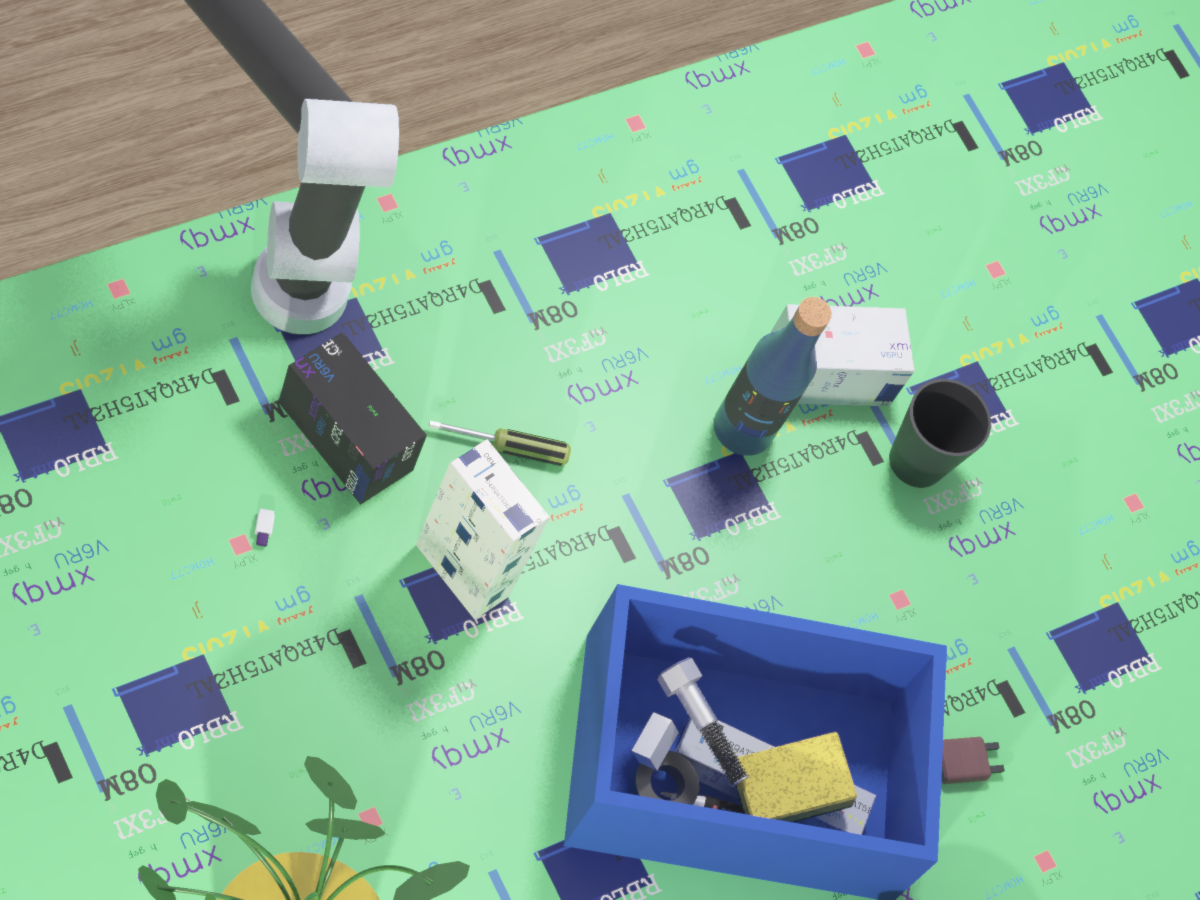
How far does the camera sit from the plug at 967,760?

approximately 2.51 meters

What's the real length of the box at 351,418, longest dimension?

approximately 0.14 meters

Give me the depth of the cup.

approximately 2.64 meters

